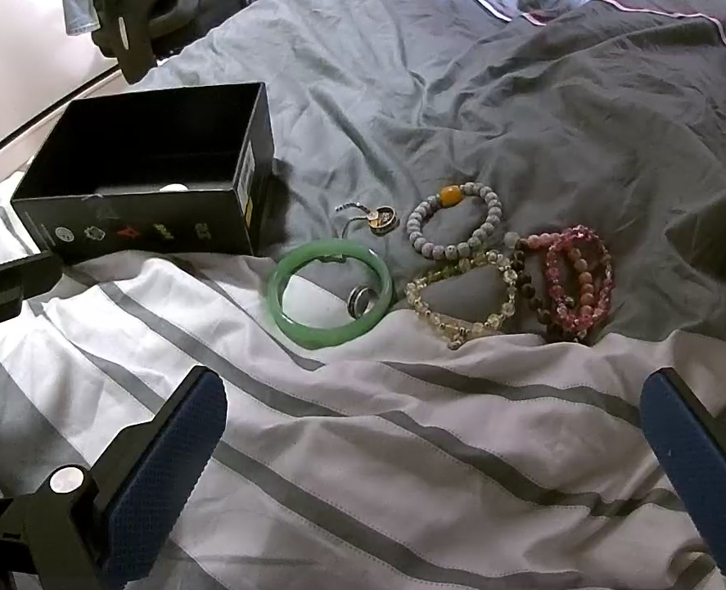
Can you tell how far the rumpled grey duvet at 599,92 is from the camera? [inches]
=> Around 14.5in.
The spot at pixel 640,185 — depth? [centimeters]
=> Around 31.1cm.
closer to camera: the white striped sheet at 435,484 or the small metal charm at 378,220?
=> The white striped sheet.
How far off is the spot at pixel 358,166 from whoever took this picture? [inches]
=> Around 14.7in.
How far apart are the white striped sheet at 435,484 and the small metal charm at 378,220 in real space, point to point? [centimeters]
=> Around 19.2cm.
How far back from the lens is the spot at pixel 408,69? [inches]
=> Around 18.8in.
